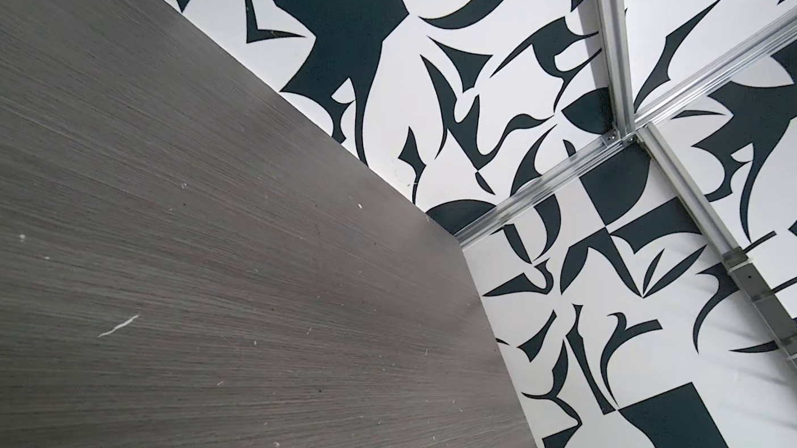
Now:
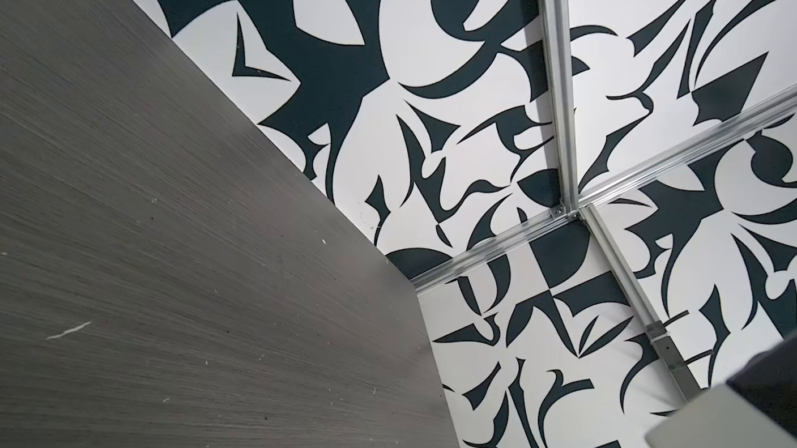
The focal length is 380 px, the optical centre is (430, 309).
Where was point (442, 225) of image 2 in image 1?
[481, 171]
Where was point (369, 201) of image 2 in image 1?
[402, 157]
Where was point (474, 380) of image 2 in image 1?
[529, 332]
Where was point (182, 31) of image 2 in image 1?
[190, 2]
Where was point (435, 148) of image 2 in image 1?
[466, 86]
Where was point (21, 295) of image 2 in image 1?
[69, 297]
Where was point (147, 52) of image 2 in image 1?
[158, 31]
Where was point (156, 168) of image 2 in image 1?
[182, 152]
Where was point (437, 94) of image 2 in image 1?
[462, 23]
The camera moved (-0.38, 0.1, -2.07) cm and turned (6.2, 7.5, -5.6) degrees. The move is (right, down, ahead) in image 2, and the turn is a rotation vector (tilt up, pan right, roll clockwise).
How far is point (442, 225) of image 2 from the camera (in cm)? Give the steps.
Same point in image 1: (481, 171)
Lens distortion: small, but non-square pixels can throw off triangulation
Depth ≈ 84.2 cm
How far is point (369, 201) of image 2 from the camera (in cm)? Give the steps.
Same point in image 1: (402, 157)
Lens distortion: small, but non-square pixels can throw off triangulation
Depth ≈ 71.2 cm
